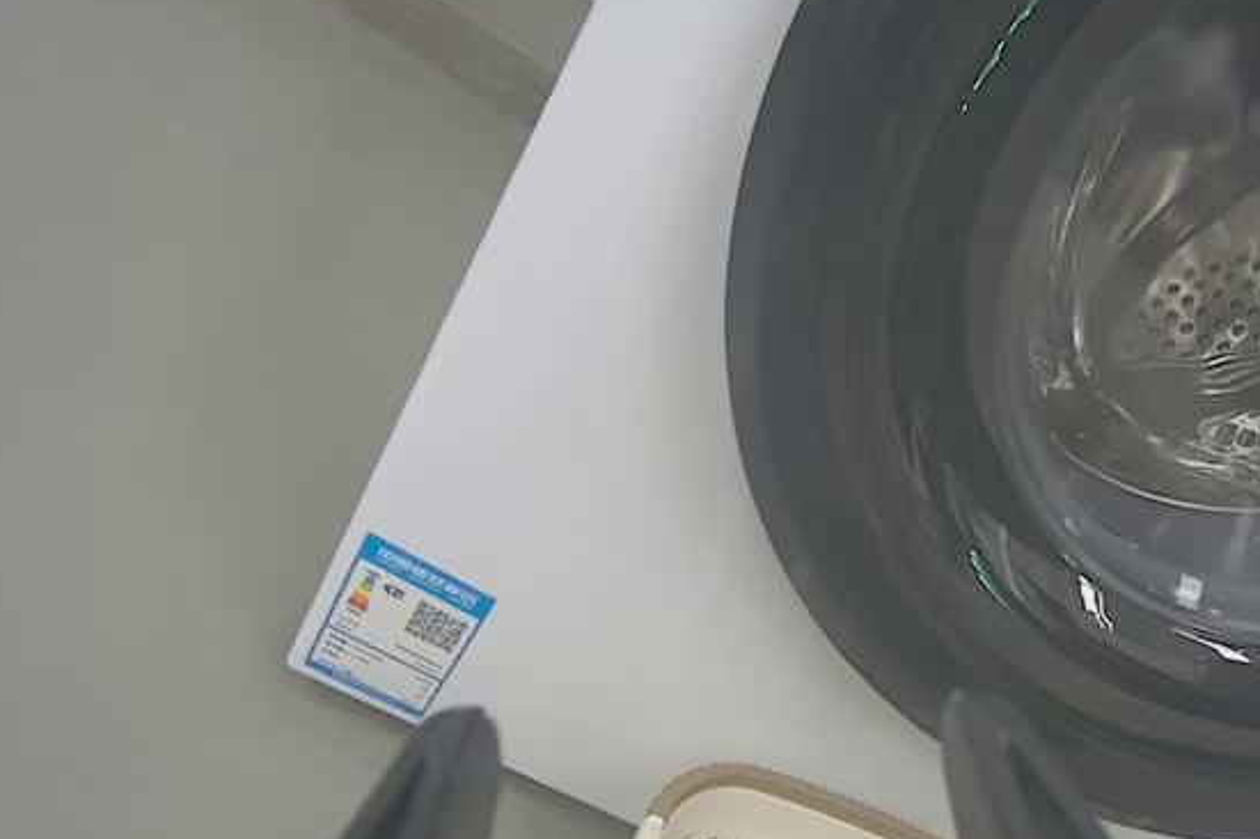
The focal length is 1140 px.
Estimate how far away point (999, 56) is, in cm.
35.1
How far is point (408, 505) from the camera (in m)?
0.495
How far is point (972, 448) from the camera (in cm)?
44.3
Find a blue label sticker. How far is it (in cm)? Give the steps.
Pixel: (402, 615)
Opposite edges: (336, 599), (456, 659)
Span in pixels = sqrt((456 - 336)^2 + (659 - 599)^2) = 134 px
Actual span ≈ 6.3 cm
Depth = focal length * actual span / span in pixels = 1140 * 6.3 / 134 = 53.6 cm
